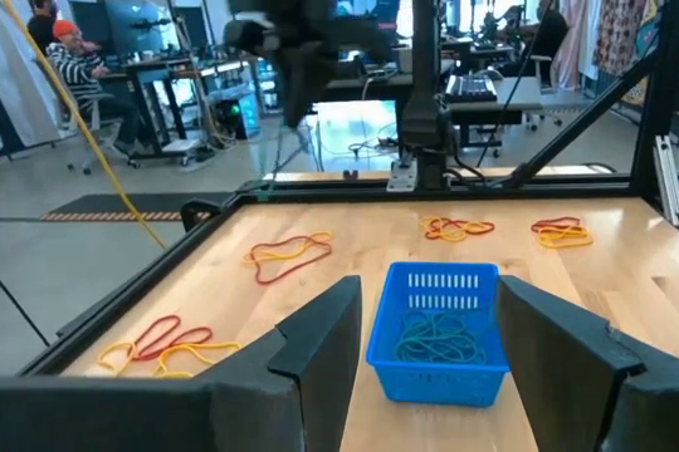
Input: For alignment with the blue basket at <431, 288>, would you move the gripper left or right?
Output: right
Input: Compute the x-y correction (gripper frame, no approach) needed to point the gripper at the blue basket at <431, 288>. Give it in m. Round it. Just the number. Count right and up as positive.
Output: 0.03, -0.15
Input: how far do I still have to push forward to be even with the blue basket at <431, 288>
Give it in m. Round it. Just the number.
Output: 0.30
